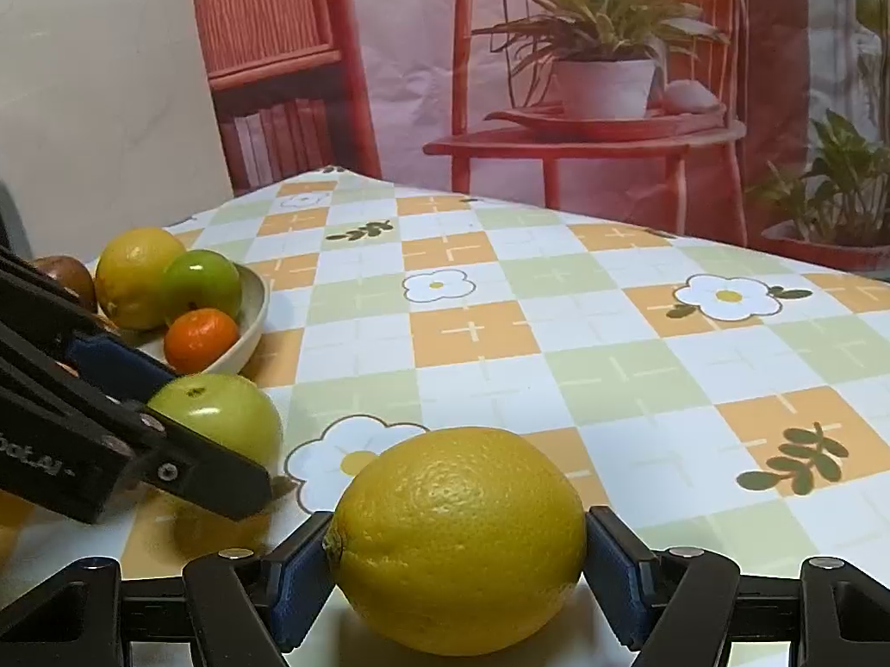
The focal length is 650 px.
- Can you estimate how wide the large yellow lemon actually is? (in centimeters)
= 5.0
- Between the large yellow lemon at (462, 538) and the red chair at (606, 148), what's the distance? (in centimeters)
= 82.4
